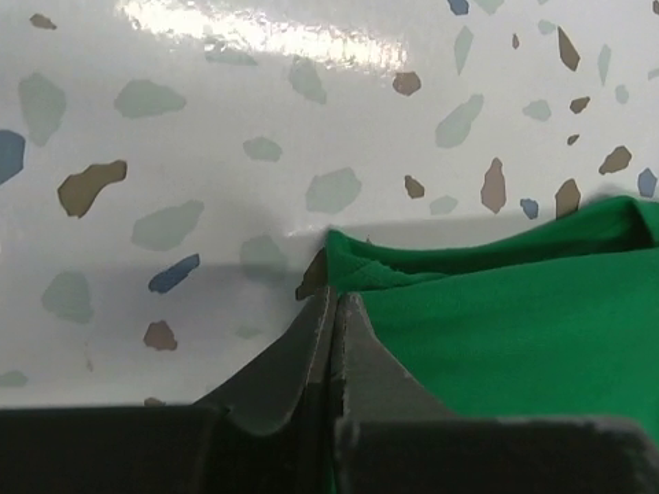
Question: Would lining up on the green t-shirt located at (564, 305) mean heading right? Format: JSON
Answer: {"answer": true}

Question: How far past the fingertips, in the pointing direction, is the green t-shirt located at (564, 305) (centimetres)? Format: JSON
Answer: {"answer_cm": 2.5}

